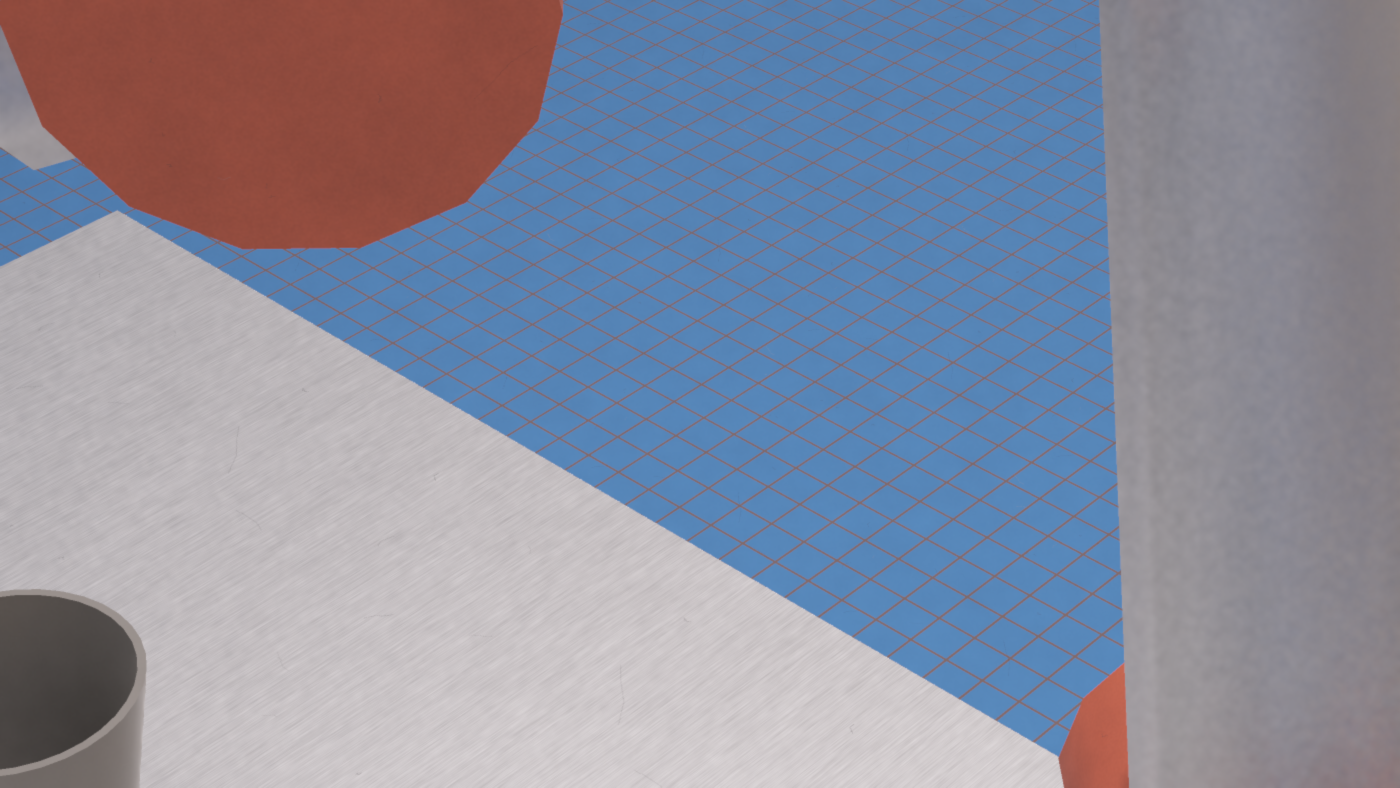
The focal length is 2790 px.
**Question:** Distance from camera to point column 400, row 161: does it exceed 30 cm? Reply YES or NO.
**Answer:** YES

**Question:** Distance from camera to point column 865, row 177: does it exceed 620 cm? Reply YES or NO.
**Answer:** NO

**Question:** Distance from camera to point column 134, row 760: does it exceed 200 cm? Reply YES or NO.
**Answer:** NO

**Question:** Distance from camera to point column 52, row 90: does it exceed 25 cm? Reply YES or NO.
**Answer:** YES

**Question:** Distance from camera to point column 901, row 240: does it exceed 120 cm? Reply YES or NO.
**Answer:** YES

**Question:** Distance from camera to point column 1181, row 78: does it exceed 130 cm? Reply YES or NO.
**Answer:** NO

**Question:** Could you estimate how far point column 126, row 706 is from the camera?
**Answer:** approx. 89.1 cm

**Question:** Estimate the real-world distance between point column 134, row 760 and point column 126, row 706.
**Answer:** approx. 2.9 cm

